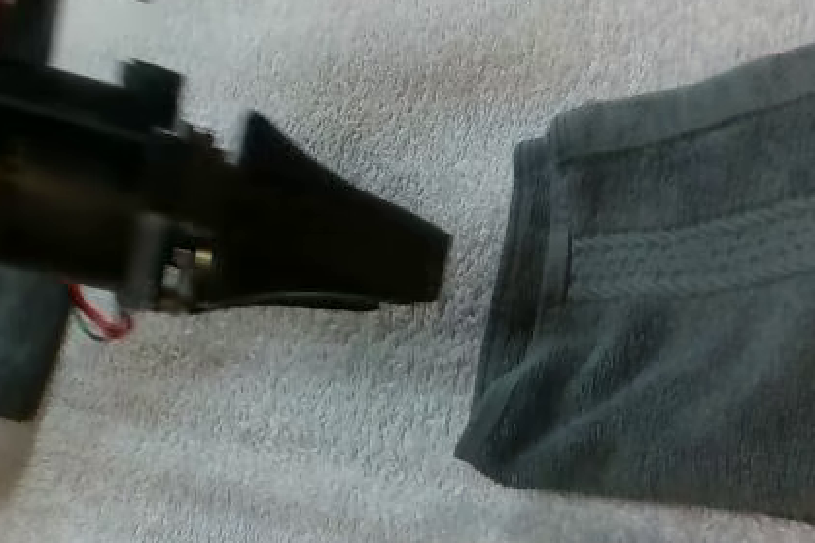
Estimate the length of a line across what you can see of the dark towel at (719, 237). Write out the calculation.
True size ≈ 15.5 cm
Edge pixels: (680, 502), (745, 67)
Apparent size = √((745 - 680)² + (502 - 67)²) = 440 px
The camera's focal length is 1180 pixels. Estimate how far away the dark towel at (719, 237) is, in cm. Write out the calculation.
Distance = focal length · true size / apparent size = 1180 · 15.5 / 440 = 41.6 cm
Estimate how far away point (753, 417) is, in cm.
37.0
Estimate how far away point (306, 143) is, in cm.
53.2
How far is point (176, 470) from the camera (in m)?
0.522
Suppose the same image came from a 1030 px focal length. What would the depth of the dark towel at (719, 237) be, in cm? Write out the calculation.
Distance = focal length · true size / apparent size = 1030 · 15.5 / 440 = 36.3 cm
